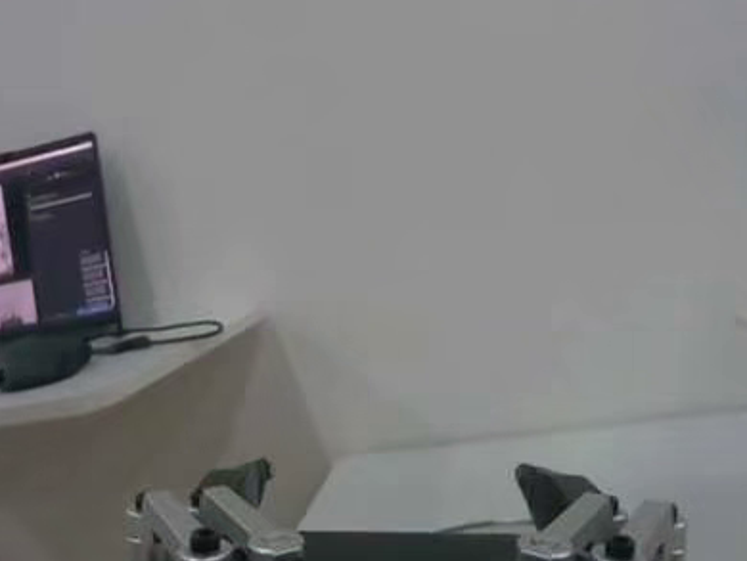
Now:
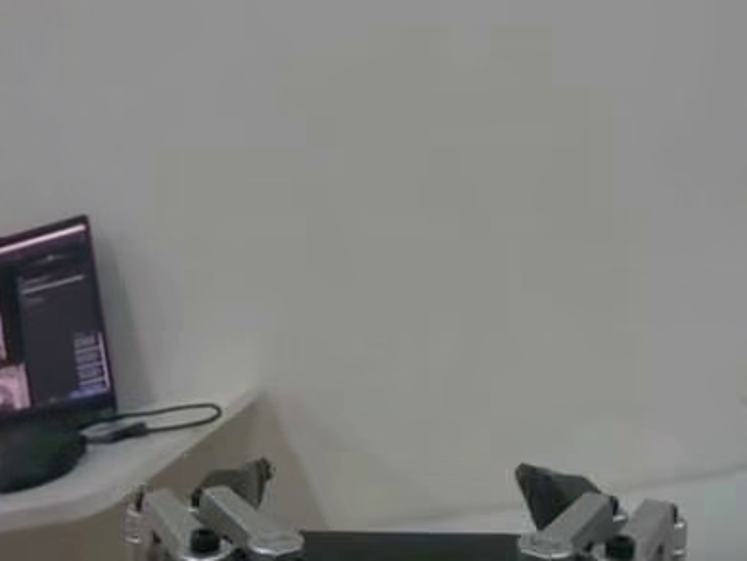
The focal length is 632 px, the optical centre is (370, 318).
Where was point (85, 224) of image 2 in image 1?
[92, 142]
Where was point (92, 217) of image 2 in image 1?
[99, 134]
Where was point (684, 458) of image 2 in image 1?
[678, 396]
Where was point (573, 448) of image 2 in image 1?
[569, 382]
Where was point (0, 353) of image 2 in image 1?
[8, 268]
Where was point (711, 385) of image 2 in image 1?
[711, 325]
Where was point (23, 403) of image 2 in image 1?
[31, 317]
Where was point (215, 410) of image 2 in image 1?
[216, 326]
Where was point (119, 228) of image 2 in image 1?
[126, 145]
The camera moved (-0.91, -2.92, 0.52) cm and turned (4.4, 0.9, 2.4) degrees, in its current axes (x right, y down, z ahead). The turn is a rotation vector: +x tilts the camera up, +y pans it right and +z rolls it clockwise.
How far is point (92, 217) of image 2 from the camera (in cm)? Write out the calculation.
Same point in image 1: (99, 134)
Lens distortion: small
Corrected for the turn = (99, 134) rotated by (-4.4, -0.9, -2.4) degrees = (86, 196)
Shift in y = 196 - 217 = -21 px
Pixels from centre = 196 - 318 = -122 px
Depth = (focal length × move down - pixels from centre × move ahead) / shift = (632 × (-2.92) - (-122) × 0.52) / (-21) = (-1845.44 - (-63.44)) / (-21) = -1782 / (-21) = 84.9 cm
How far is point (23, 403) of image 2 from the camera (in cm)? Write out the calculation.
Same point in image 1: (31, 317)
Lens distortion: small
Corrected for the turn = (31, 317) rotated by (-4.4, -0.9, -2.4) degrees = (18, 380)
Shift in y = 380 - 403 = -23 px
Pixels from centre = 380 - 318 = 62 px
Depth = (focal length × move down - pixels from centre × move ahead) / shift = (632 × (-2.92) - 62 × 0.52) / (-23) = (-1845.44 - 32.24) / (-23) = -1877.68 / (-23) = 81.6 cm
